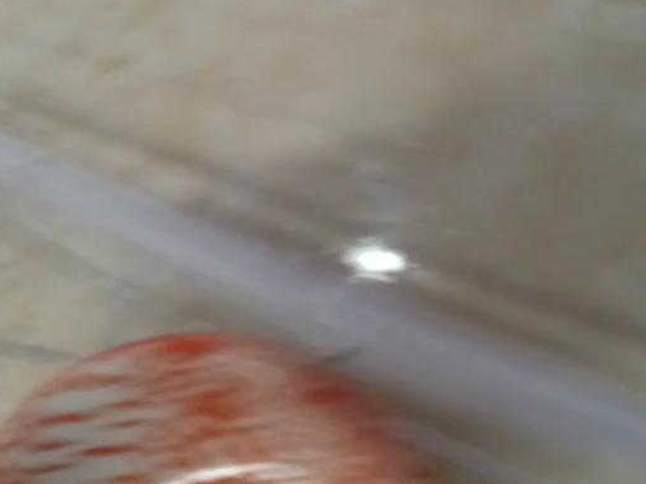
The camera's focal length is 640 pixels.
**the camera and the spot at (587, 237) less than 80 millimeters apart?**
Nope.

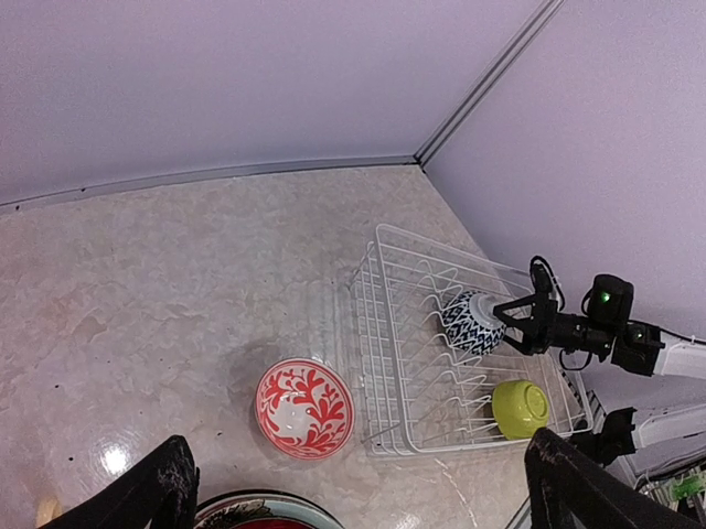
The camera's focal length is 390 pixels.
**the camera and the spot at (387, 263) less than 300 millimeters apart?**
Nope.

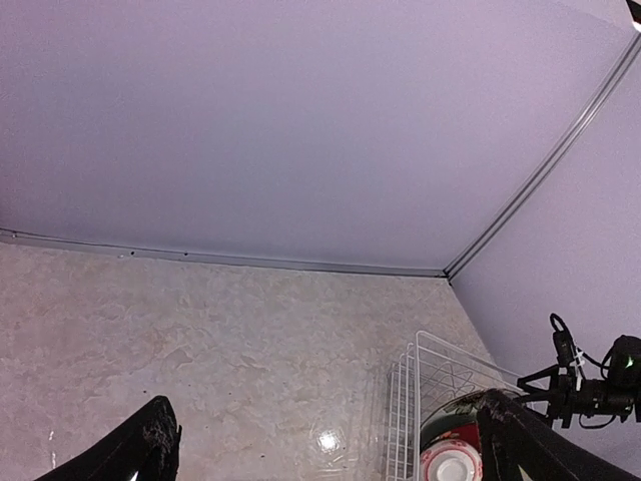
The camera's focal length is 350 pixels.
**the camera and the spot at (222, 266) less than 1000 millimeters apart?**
Yep.

